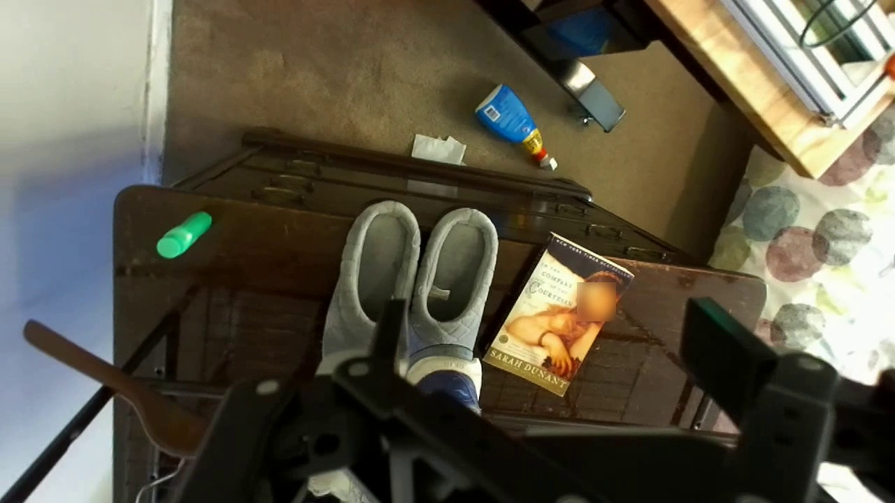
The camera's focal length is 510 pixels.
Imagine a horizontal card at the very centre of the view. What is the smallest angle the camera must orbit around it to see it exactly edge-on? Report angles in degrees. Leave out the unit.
68

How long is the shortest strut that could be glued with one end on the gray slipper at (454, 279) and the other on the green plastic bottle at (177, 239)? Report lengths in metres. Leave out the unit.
0.250

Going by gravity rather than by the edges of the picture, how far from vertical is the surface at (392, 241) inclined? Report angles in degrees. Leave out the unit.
89

